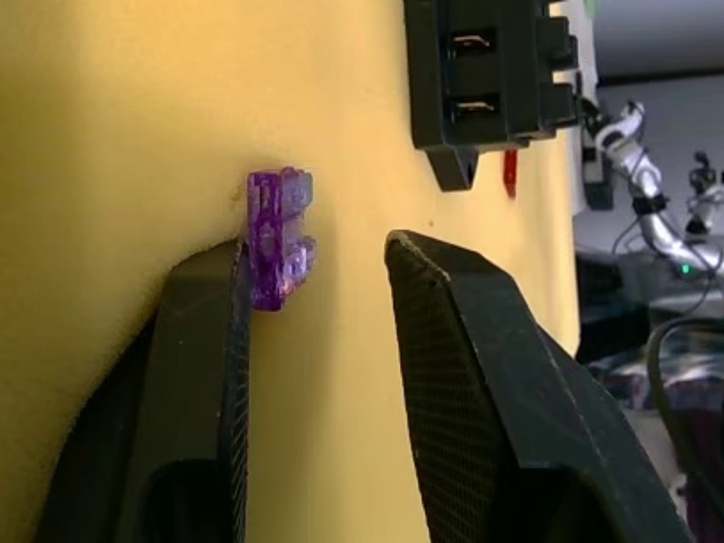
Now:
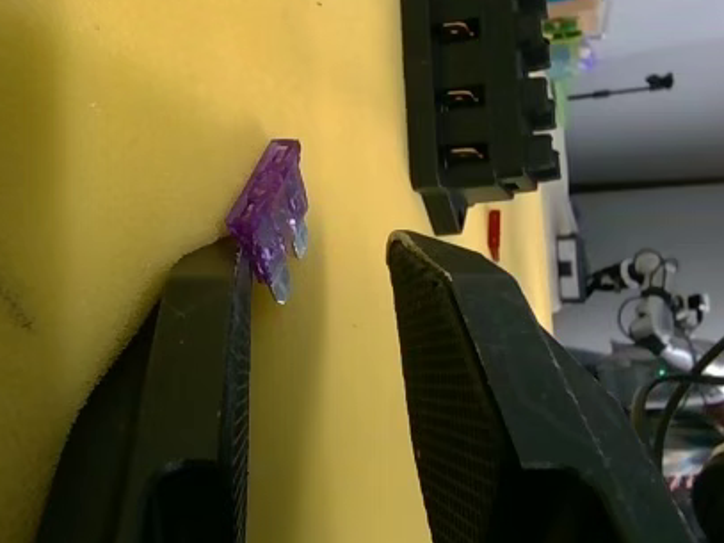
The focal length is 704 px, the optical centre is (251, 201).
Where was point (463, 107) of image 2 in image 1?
[472, 54]
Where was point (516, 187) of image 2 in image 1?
[532, 138]
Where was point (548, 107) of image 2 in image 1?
[569, 48]
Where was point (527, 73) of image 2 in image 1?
[546, 8]
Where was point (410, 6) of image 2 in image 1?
out of view
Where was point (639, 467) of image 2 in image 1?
on the gripper
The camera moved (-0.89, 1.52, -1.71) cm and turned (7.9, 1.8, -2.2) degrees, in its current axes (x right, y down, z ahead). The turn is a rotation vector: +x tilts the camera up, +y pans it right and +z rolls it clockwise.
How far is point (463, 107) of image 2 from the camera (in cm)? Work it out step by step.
Match in image 1: (472, 54)
Lens distortion: small
Without the rotation = (472, 54) rotated by (-7.9, -1.8, 2.2) degrees = (448, 162)
Shift in y = 162 - 107 = 55 px
Pixels from centre = 162 - 201 = -39 px
Depth = (focal length · move down - pixels from centre · move ahead) / shift = (704 · 1.52 - (-39) · (-1.71)) / 55 = (1070.08 - 66.69) / 55 = 1003.39 / 55 = 18.2 cm
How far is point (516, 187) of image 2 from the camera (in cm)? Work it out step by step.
Match in image 1: (532, 138)
Lens distortion: small
Without the rotation = (532, 138) rotated by (-7.9, -1.8, 2.2) degrees = (507, 246)
Shift in y = 246 - 187 = 59 px
Pixels from centre = 246 - 201 = 45 px
Depth = (focal length · move down - pixels from centre · move ahead) / shift = (704 · 1.52 - 45 · (-1.71)) / 59 = (1070.08 - (-76.95)) / 59 = 1147.03 / 59 = 19.4 cm
